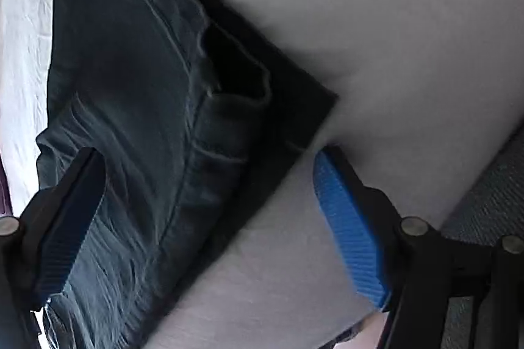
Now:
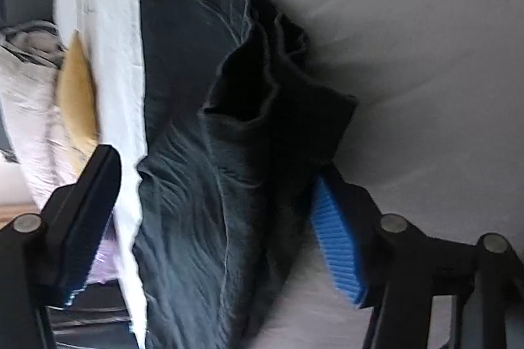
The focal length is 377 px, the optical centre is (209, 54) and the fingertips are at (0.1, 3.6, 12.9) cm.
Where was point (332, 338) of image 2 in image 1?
[244, 318]
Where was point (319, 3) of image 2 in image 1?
out of view
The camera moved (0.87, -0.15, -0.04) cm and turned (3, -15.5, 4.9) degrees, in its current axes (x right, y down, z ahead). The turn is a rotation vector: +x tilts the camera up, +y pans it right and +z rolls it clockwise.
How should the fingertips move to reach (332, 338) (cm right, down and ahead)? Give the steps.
Same point in image 1: (244, 318)
Lens distortion: too large to triangulate
Estimated depth ≈ 13.8 cm
Right of the camera ≈ 6.0 cm
Down from the camera ≈ 13.9 cm
Offset = (right, down, depth) - fingertips = (6.0, 13.9, 13.8) - (0.1, 3.6, 12.9) = (5.9, 10.3, 0.9) cm
Would the fingertips close on that exact spot? no
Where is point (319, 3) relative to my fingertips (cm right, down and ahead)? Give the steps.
Same point in image 1: out of view, so can't triangulate
Estimated depth ≈ 14.3 cm
Right of the camera = (x - centre x) * depth / focal length = (319 - 209) * 14.3 / 377 = 4.2 cm
Down from the camera = (y - centre y) * depth / focal length = (3 - 54) * 14.3 / 377 = -1.9 cm
Offset = (right, down, depth) - fingertips = (4.2, -1.9, 14.3) - (0.1, 3.6, 12.9) = (4.1, -5.5, 1.4) cm
Would the fingertips close on that exact spot? no
